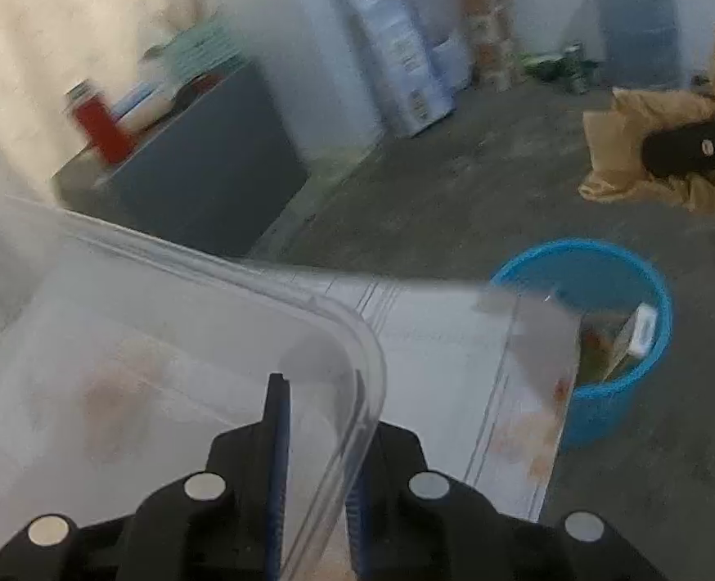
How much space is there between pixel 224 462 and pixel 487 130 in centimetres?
135.6

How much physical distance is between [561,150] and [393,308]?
102.6 centimetres

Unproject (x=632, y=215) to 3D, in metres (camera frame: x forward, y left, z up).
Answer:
(0.923, -0.574, 0.146)

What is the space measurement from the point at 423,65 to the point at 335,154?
0.370 metres

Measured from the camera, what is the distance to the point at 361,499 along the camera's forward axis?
0.269 ft

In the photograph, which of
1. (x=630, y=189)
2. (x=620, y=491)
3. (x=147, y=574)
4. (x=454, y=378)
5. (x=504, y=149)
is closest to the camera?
(x=147, y=574)

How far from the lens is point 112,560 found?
6.4cm

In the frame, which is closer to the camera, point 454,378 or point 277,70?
point 454,378

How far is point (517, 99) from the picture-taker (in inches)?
54.36

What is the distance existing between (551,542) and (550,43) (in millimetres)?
1664

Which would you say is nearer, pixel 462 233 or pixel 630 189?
pixel 630 189

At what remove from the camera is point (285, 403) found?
0.107m

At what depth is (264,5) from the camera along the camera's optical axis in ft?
3.820

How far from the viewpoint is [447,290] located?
1.022ft

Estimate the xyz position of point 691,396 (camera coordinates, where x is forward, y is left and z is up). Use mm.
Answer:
(637, -516, -166)

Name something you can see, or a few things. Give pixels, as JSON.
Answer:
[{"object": "clear plastic container", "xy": [110, 375]}]

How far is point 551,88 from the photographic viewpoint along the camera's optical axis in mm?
1366

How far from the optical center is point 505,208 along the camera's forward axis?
106.4cm
